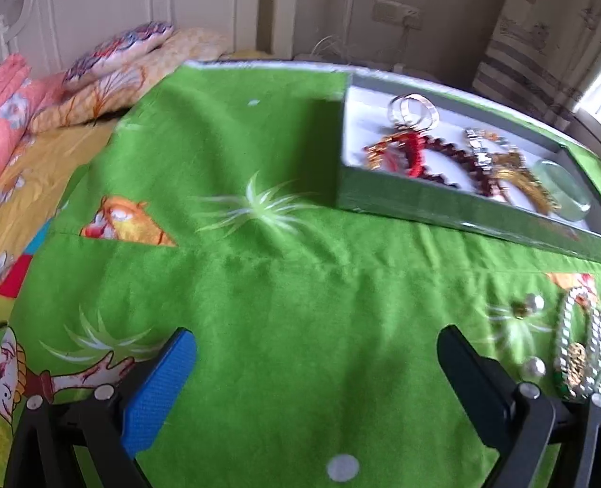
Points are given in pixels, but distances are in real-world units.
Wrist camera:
- the spot at column 180, row 236 distance from the spot at column 545, row 223: 0.23 m
- real distance the spot at column 392, row 471 to the spot at column 502, row 36: 0.98 m
- far object the spot at column 359, row 448 vs the spot at column 180, row 236: the spot at column 180, row 236
- the spot at column 502, row 36 camera depth: 0.52 m
- range offset the spot at column 291, row 151 behind the spot at column 545, row 223: 0.06 m
